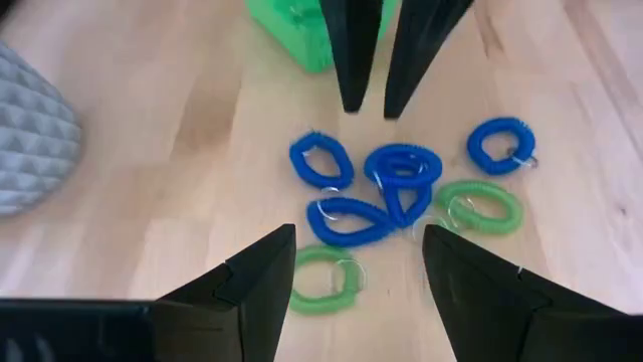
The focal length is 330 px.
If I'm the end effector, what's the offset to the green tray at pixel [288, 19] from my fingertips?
left 3.9 centimetres, then up 9.1 centimetres, then forward 19.6 centimetres
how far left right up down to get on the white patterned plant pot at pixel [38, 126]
left 21.9 centimetres, then up 1.5 centimetres
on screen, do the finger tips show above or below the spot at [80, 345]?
above
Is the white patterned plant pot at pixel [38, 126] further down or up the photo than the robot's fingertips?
up
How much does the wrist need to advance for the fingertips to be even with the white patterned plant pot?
about 13.8 centimetres
